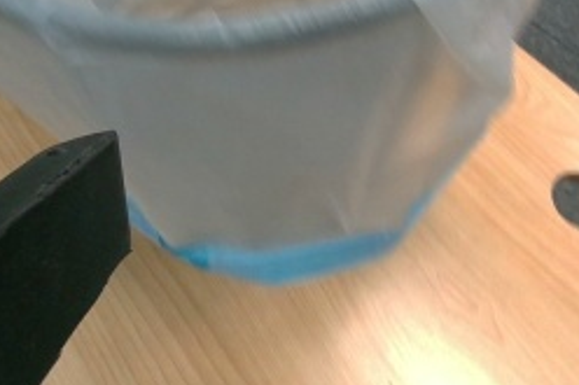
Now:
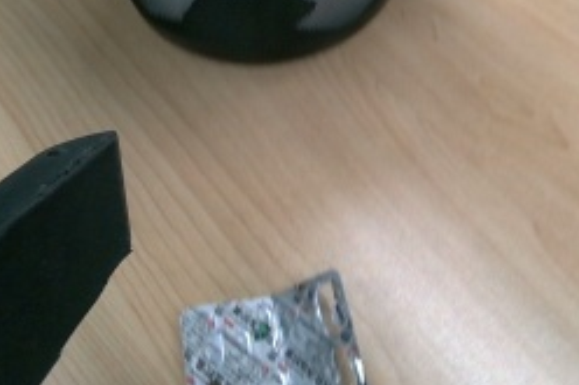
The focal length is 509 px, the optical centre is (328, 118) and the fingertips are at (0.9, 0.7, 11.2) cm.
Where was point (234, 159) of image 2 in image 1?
[233, 344]
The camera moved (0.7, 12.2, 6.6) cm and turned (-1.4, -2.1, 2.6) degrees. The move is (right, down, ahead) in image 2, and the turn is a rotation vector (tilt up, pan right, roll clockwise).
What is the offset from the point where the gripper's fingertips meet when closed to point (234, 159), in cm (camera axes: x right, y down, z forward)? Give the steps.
In image 1: (233, 344)
Lens distortion: small
Corrected for the turn = (233, 344) rotated by (1.4, 2.1, -2.6) degrees = (263, 332)
Shift in y = 332 - 159 = 173 px
Pixels from centre = 332 - 118 = 214 px
Depth = (focal length * move down - pixels from centre * move ahead) / shift = (509 * 12.2 - 214 * 6.6) / 173 = (6209.8 - 1412.4) / 173 = 4797.4 / 173 = 27.7 cm
Right of the camera = (x - centre x) * depth / focal length = (234 - 328) * 27.7 / 509 = -5.1 cm
Down from the camera = (y - centre y) * depth / focal length = (159 - 118) * 27.7 / 509 = 2.2 cm
Offset = (right, down, depth) - fingertips = (-5.1, 2.2, 27.7) - (0.9, 0.7, 11.2) = (-6.0, 1.5, 16.5) cm
Between the fingers? no
